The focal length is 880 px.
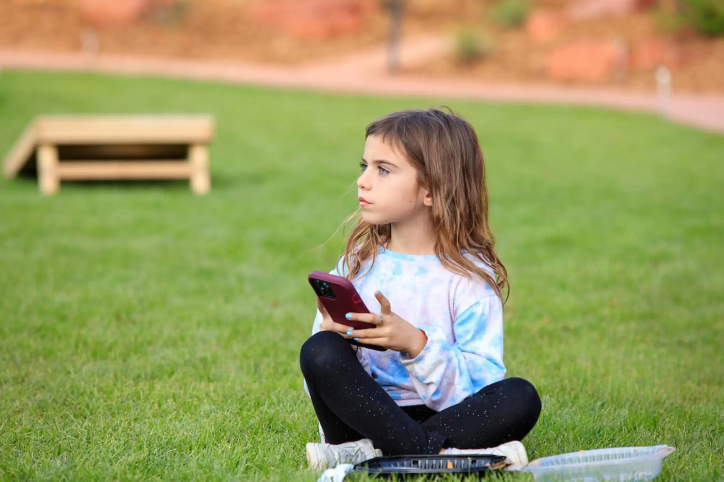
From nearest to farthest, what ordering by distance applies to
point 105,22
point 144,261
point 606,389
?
point 606,389
point 144,261
point 105,22

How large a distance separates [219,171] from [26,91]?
24.6ft

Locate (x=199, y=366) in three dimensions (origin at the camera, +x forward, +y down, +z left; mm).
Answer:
(3984, 571, 736)

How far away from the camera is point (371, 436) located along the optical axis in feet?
8.76

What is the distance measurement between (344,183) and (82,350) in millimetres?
5432

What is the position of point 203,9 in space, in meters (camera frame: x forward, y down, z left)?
(26.52, -6.98, 4.77)

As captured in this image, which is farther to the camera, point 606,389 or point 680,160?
point 680,160

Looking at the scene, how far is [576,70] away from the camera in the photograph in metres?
19.7

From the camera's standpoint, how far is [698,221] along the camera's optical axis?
7.63 metres

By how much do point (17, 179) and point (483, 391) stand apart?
829cm

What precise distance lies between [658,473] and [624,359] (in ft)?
5.70

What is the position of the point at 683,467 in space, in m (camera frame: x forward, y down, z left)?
(2.80, 0.72, -1.02)

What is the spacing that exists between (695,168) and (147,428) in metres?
8.81

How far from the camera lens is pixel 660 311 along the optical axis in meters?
5.18

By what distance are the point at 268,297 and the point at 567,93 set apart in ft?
45.7

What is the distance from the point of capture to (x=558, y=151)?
1177cm

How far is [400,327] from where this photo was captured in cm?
253

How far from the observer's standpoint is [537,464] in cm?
267

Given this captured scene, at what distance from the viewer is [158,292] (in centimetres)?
529

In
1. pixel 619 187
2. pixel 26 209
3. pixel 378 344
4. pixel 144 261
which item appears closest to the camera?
pixel 378 344

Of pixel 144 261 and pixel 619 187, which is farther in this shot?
pixel 619 187

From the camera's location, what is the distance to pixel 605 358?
4.30m

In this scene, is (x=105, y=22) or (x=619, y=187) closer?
(x=619, y=187)
